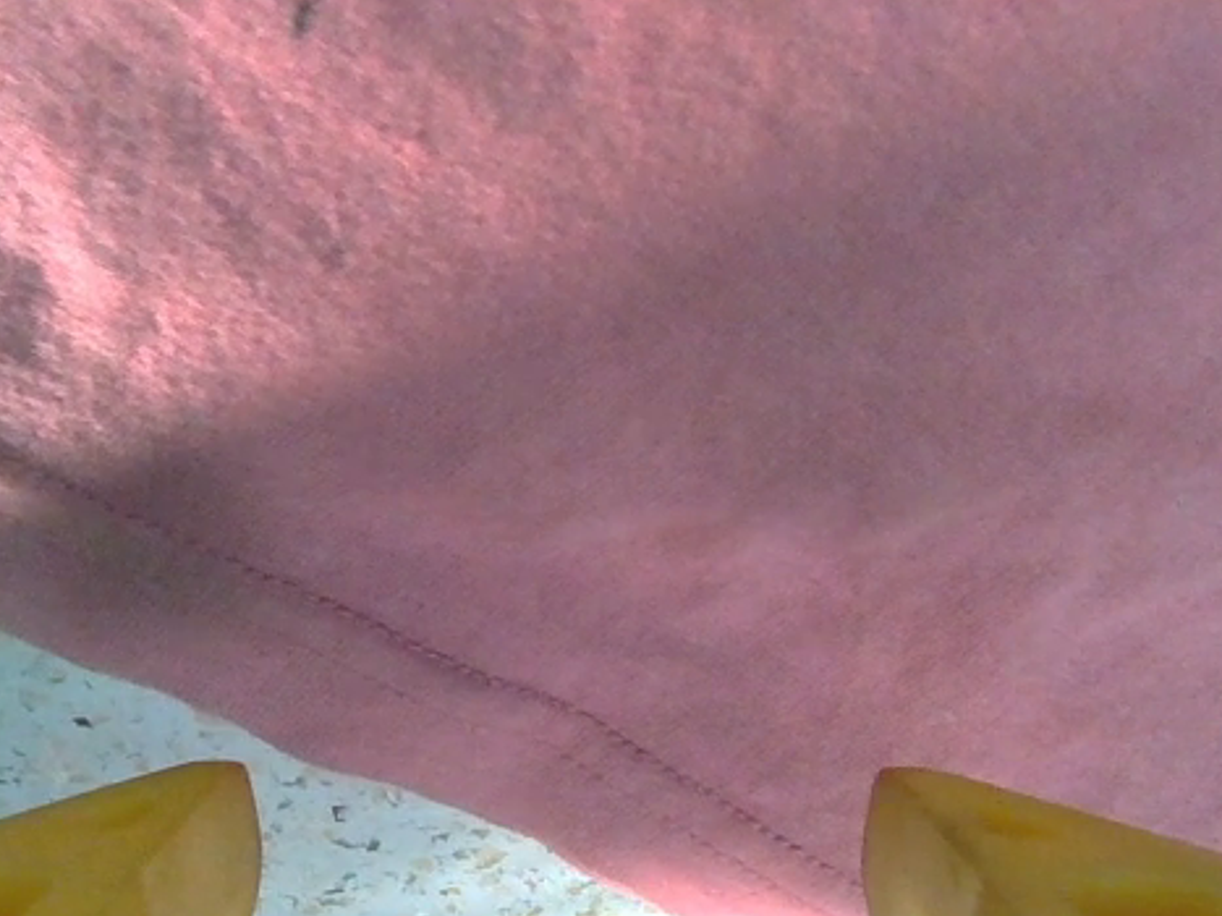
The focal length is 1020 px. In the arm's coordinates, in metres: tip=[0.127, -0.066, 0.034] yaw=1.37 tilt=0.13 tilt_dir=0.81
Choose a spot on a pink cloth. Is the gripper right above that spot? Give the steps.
Pink cloth: at (639, 331)
Where the gripper would land: (533, 632)
Offset right in the picture ~ 0.010 m
Offset up in the picture ~ 0.037 m
Picture right, in the arm's axes = (cos(yaw), sin(yaw)) = (cos(1.37), sin(1.37)) = (0.199, 0.980)
Picture up, in the arm's axes = (-sin(yaw), cos(yaw)) = (-0.980, 0.199)
Move = offset right * picture right + offset up * picture up = 0.010 * (0.199, 0.980) + 0.037 * (-0.980, 0.199) = (-0.034, 0.017) m
New position = tip + move = (0.127, -0.066) + (-0.034, 0.017) = (0.093, -0.049) m
Distance to move = sqrt((-0.034)**2 + 0.017**2) = 0.038 m
Lined up (within 0.02 m)? 0.038 >= 0.02, so no
